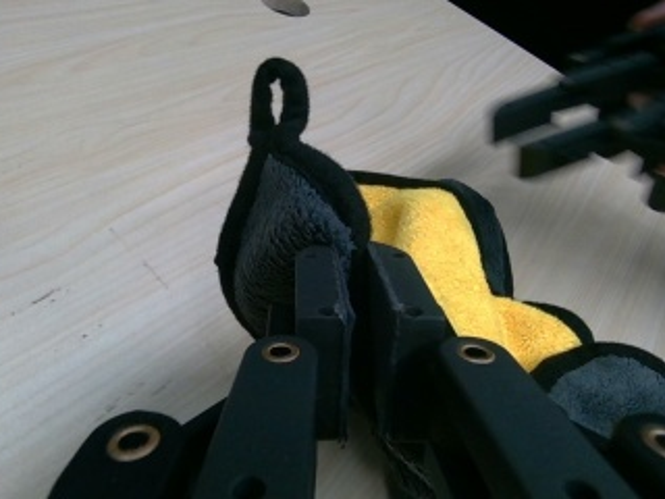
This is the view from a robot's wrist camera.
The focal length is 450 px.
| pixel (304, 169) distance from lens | 4.5 in. |
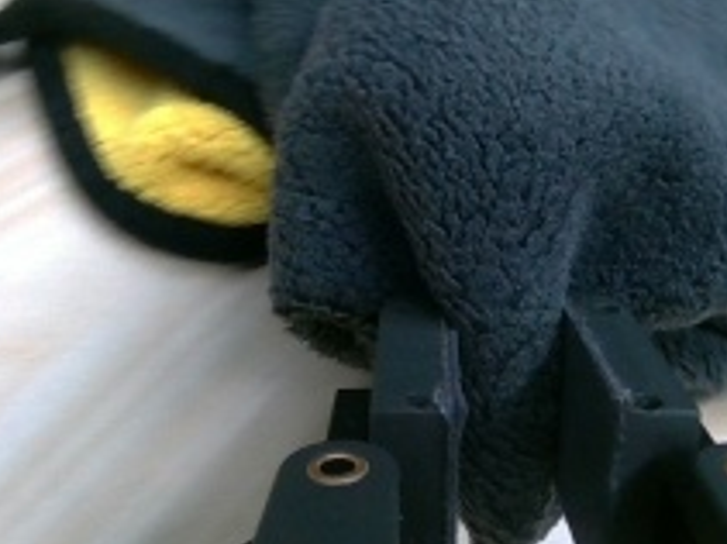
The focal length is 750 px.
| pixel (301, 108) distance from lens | 3.9 in. |
